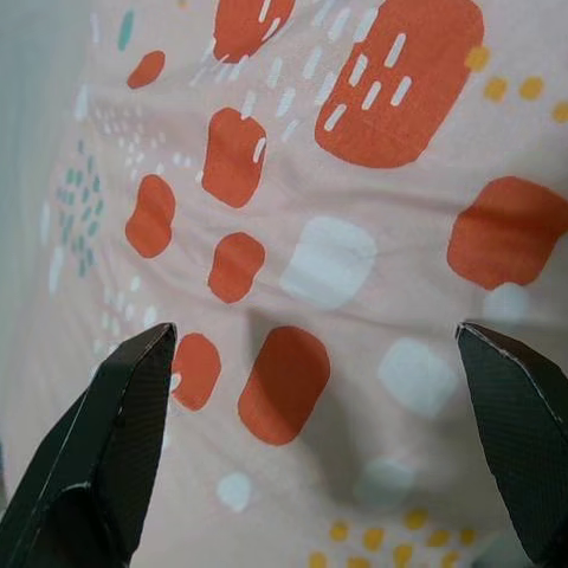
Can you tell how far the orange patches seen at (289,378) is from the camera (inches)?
5.6 in

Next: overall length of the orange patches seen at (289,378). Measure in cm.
3.6 cm

